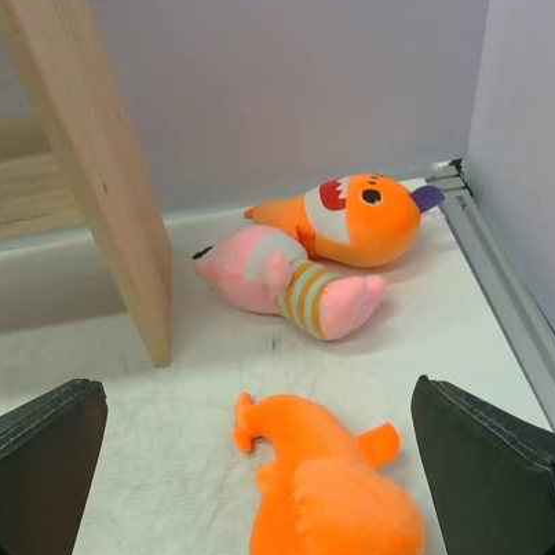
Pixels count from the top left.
> Treating the picture as a map oriented with north at the top, which is further south: the pink doll or the orange fish toy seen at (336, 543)?
The orange fish toy
> Which direction, right or left, in the camera's frame, would you tell someone to slide the gripper so it sits level with the orange fish toy side to side?
Right
> If the true camera distance of the orange fish toy were mistakenly recorded as the distance of the pink doll, would the recorded value for the pink doll be too high or too low?
Too low
> Turn the image a quarter turn counterclockwise. Which of the pink doll or the orange fish toy would then be further right?
The orange fish toy
> Towing the orange fish toy and the pink doll away from the lens together, is the pink doll the trailing one?
No
